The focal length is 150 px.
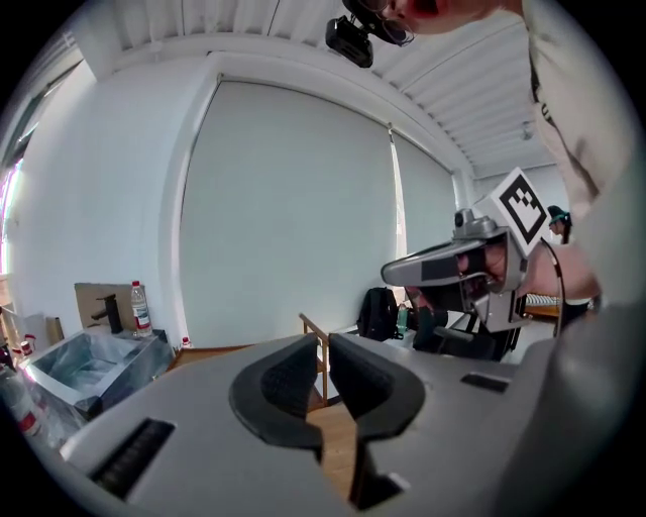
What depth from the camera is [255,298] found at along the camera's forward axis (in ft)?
2.96

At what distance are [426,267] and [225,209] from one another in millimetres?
1027

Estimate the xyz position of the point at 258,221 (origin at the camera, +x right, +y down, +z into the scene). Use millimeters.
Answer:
(-410, -239, 907)

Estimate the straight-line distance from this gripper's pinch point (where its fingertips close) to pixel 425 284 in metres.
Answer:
0.11

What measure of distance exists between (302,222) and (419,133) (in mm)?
2119

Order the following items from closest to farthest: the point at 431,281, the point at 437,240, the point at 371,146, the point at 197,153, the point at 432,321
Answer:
the point at 431,281 → the point at 197,153 → the point at 432,321 → the point at 371,146 → the point at 437,240

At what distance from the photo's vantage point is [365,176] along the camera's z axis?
4.209 ft

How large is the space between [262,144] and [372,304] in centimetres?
146.2

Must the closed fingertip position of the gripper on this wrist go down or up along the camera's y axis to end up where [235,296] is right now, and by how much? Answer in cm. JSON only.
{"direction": "down", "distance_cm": 17.4}

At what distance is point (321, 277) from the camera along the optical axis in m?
1.10

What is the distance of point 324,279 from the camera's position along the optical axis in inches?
43.64

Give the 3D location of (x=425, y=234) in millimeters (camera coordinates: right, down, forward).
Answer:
(1246, -303, 1660)

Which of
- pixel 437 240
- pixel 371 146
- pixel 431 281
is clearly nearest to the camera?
pixel 431 281

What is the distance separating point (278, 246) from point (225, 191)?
1.612 ft

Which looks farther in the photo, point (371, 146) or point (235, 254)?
point (371, 146)

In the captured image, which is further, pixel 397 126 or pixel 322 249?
pixel 397 126

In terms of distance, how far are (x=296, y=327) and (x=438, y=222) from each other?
2.22 m

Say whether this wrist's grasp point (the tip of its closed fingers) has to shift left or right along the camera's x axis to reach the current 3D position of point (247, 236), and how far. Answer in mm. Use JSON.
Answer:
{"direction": "left", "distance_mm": 477}

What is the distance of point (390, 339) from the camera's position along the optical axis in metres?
1.23

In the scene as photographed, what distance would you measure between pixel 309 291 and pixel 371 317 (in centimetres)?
54.8

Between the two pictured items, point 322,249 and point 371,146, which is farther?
point 371,146

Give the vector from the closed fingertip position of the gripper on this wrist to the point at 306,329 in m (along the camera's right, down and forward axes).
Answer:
(-0.106, 0.341, 0.697)

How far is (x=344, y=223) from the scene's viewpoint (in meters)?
1.18

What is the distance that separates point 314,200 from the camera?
106.8cm

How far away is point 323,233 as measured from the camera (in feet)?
3.62

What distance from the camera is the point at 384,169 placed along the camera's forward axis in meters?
1.39

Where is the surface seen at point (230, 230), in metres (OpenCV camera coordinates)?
(-0.564, -0.174, 0.834)
